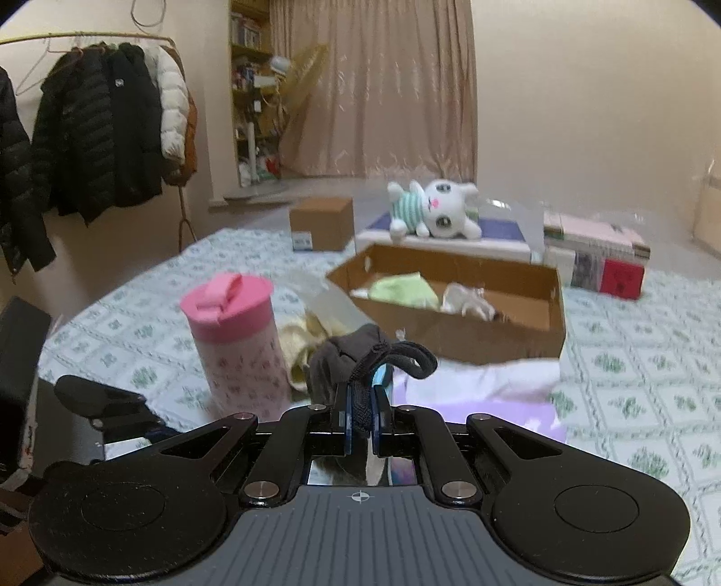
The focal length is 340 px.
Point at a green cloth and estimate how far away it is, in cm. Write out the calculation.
Pixel: (401, 290)
Endpoints: (371, 285), (434, 291)
Size in pixels = sqrt((434 - 371)**2 + (291 - 285)**2) = 63 px
Physical size ~ 9.5 cm
Distance from the camera = focal length * physical size / size in pixels = 340 * 9.5 / 63 = 51.3 cm
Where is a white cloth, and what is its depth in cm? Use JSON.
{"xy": [163, 70], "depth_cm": 91.1}
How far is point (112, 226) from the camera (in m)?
1.17
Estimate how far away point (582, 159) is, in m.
1.12
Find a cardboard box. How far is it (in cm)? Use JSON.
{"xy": [321, 222], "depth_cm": 74.5}
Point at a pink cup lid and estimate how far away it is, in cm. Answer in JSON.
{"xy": [229, 308], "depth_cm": 27.0}
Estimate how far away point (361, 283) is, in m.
0.59
